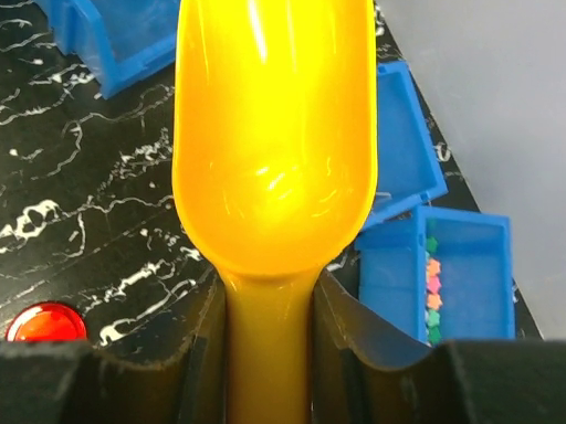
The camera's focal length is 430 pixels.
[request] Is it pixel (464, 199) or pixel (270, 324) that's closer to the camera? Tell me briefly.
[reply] In the comparison between pixel (464, 199) and pixel (270, 324), the closer to the camera is pixel (270, 324).
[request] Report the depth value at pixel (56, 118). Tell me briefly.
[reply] Pixel (56, 118) is at a depth of 402 mm.
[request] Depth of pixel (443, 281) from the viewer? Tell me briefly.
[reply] The distance from the camera to pixel (443, 281) is 585 mm.
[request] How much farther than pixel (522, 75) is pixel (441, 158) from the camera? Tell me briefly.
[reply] In this image, pixel (441, 158) is behind pixel (522, 75) by roughly 123 mm.
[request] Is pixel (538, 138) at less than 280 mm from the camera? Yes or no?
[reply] no
